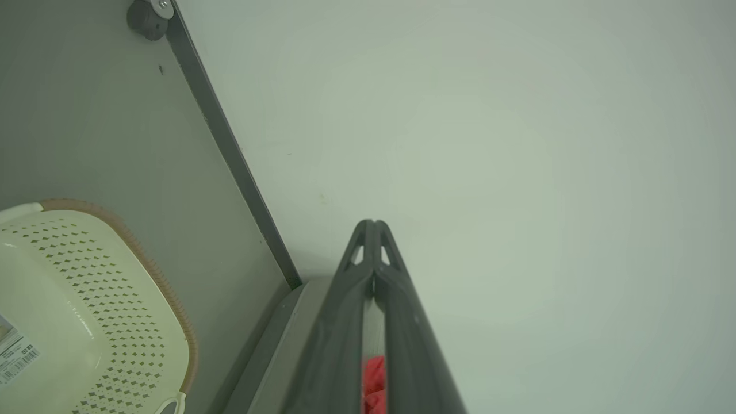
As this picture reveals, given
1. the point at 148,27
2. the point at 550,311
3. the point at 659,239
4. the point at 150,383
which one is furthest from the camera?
the point at 550,311

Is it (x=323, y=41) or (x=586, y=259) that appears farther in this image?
(x=586, y=259)

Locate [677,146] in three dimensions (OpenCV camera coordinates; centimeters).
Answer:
(59.9, -14.0, 51.0)

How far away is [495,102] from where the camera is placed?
53.2 cm

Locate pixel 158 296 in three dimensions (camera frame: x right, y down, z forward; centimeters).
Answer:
(-27.7, 10.3, 35.9)

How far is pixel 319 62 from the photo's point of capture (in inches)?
21.05

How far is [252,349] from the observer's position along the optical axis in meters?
0.722

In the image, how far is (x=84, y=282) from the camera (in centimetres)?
35.1

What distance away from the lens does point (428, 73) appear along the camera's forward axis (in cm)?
52.2

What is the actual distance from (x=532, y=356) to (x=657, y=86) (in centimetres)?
82.2

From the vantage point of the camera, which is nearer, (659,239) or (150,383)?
(150,383)

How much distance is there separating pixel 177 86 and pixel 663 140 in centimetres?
97.7

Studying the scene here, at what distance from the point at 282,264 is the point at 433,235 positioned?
0.448 metres

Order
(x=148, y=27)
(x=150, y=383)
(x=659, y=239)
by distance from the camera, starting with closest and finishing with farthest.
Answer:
(x=150, y=383) → (x=148, y=27) → (x=659, y=239)

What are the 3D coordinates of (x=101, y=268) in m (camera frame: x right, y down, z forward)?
(-0.336, 0.063, 0.336)

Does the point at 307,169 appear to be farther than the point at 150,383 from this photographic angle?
Yes

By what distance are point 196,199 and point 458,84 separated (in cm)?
58.7

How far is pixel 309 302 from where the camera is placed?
750mm

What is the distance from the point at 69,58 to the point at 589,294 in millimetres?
1178

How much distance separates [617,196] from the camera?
1.917ft

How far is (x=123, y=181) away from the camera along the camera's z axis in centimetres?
45.0

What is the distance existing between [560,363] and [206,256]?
1.113m

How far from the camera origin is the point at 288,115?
597mm
